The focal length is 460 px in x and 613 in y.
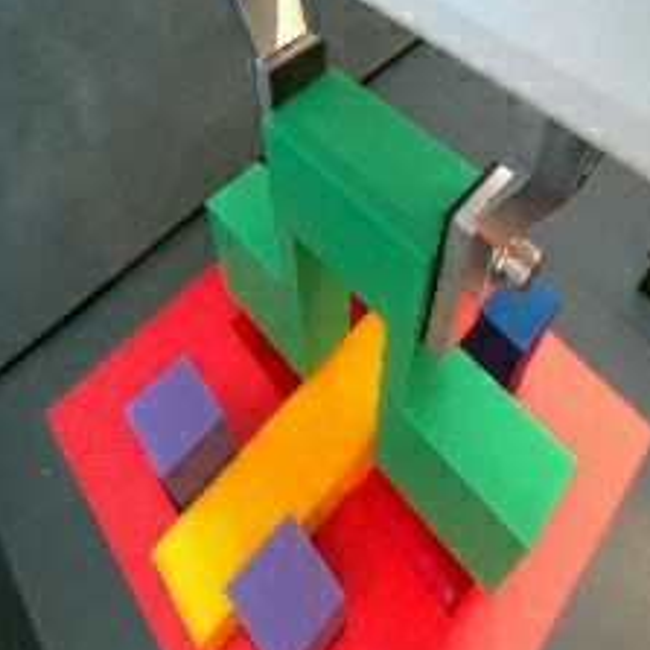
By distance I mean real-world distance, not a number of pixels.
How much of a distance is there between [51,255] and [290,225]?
24.3cm

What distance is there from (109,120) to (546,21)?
1.117 ft

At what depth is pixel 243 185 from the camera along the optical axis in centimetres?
21.9

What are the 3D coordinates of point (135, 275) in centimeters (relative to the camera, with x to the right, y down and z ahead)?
(-14.5, -2.8, 35.4)

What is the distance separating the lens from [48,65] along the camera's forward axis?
1.032 feet

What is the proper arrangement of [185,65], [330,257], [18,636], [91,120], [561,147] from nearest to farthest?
[561,147]
[330,257]
[18,636]
[91,120]
[185,65]

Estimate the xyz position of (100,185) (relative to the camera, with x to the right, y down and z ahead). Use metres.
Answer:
(-0.163, -0.076, 0.335)

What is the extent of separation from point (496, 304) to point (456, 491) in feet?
0.243

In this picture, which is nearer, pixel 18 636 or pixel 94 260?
pixel 18 636

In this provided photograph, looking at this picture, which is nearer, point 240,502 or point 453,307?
point 453,307

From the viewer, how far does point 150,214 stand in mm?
353

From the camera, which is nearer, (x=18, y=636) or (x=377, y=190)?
(x=377, y=190)

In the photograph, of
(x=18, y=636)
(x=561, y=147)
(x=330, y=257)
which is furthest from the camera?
(x=18, y=636)

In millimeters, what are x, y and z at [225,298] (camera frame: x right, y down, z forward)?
(-59, -12, 274)

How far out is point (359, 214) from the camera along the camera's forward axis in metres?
0.127

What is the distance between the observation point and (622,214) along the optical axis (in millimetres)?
367

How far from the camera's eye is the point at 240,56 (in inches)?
14.86

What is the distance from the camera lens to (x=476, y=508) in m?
0.150

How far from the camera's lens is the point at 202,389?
187 millimetres

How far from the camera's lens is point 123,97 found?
338mm

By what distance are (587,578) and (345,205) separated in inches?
9.03

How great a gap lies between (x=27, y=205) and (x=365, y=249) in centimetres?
28.5
